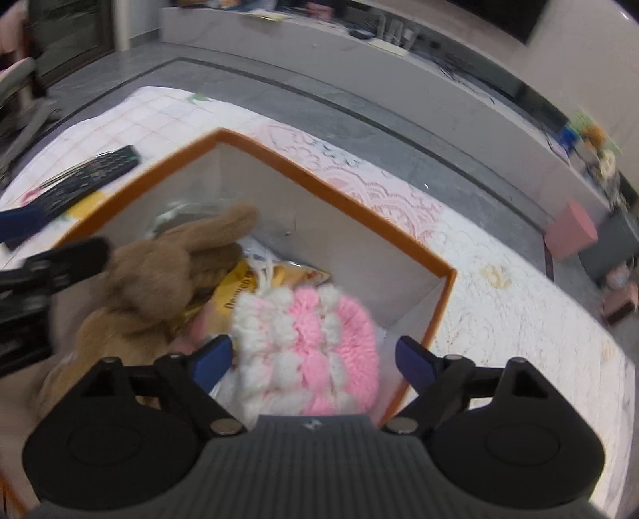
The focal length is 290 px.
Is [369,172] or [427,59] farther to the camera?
[427,59]

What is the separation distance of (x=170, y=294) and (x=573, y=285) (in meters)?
1.55

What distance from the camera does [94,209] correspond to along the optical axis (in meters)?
0.15

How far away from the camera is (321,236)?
239 mm

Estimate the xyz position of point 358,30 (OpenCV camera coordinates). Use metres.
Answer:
(0.223, -1.257, 1.194)

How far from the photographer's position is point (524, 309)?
337mm

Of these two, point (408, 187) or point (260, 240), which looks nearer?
point (260, 240)

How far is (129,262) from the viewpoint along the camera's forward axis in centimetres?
15.8

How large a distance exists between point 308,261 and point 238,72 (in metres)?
1.53

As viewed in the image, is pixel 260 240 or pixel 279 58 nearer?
pixel 260 240

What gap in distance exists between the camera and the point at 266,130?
1.334ft

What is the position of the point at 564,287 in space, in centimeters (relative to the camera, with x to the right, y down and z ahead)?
(110.1, 8.1, 98.9)

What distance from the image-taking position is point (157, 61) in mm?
1319

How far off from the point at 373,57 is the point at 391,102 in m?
0.25

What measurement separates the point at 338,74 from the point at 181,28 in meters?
1.21

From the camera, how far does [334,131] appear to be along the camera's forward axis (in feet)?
3.73

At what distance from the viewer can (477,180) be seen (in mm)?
1198
